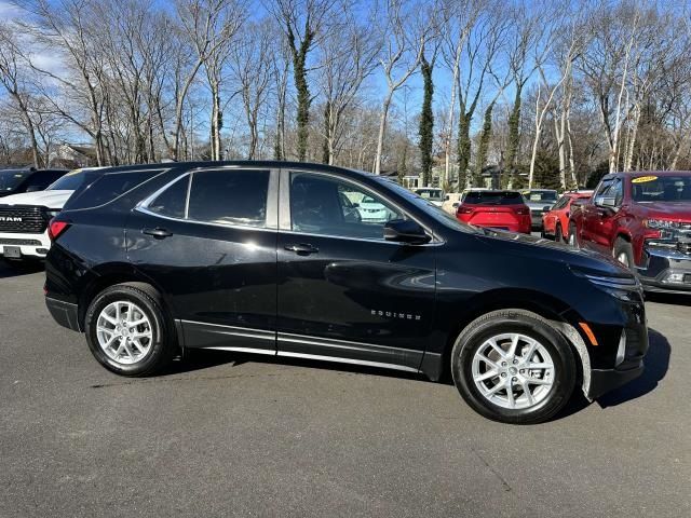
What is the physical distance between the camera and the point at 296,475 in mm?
2814

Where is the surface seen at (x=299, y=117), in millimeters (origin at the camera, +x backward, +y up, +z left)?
(-40844, 11641, 3762)

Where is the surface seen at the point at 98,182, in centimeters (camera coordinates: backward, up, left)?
(-444, 68, 220)

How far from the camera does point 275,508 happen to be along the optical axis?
2.53 m

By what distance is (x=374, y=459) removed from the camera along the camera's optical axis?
9.83ft

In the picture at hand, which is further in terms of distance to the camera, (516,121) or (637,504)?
(516,121)

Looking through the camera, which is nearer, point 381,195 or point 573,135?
point 381,195

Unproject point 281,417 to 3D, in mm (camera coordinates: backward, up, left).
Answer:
(-3508, -1114, 452)

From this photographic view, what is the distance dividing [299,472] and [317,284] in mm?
1325

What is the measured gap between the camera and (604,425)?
3457 millimetres

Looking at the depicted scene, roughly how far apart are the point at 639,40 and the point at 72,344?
43.0m

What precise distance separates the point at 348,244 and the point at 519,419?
1708 mm

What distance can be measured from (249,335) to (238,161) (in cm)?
144

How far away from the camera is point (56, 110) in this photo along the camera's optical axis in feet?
129

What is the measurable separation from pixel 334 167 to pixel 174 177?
135 cm

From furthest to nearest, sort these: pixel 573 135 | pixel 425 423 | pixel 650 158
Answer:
pixel 573 135, pixel 650 158, pixel 425 423

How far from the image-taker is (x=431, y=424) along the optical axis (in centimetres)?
342

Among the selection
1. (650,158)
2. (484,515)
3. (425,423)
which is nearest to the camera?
(484,515)

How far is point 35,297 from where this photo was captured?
697 centimetres

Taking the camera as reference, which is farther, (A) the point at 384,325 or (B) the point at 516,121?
(B) the point at 516,121

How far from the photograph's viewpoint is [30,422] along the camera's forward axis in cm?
334

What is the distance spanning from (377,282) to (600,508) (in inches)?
73.3

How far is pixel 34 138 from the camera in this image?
42.8 m
